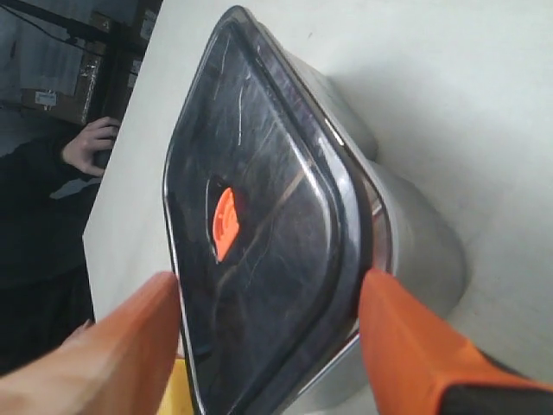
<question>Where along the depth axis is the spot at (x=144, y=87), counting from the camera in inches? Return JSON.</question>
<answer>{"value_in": 28.9}</answer>
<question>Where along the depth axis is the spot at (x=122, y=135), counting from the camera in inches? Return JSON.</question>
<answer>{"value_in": 31.2}</answer>
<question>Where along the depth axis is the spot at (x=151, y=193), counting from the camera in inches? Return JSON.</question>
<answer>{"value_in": 22.7}</answer>
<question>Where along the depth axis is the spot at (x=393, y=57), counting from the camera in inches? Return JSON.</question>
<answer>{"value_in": 9.9}</answer>
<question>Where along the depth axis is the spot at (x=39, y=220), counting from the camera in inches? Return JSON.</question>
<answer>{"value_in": 38.4}</answer>
